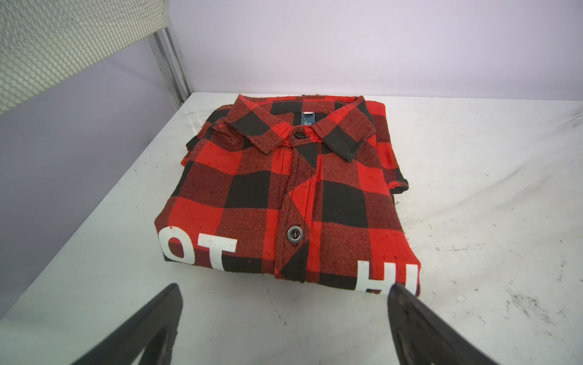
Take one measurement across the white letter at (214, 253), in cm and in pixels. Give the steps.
Actual span ~ 2.4 cm
Edge pixels: (212, 267), (218, 236)
Apparent span = sqrt((218 - 212)**2 + (267 - 236)**2) = 32 px
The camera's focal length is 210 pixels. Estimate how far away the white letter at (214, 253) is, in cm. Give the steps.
Depth = focal length * actual span / apparent span = 210 * 2.4 / 32 = 15.8 cm
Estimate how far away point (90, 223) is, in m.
0.22
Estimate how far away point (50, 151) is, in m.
0.22
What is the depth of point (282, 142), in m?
0.21
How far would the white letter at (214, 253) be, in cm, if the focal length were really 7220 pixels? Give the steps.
Depth = focal length * actual span / apparent span = 7220 * 2.4 / 32 = 541.5 cm
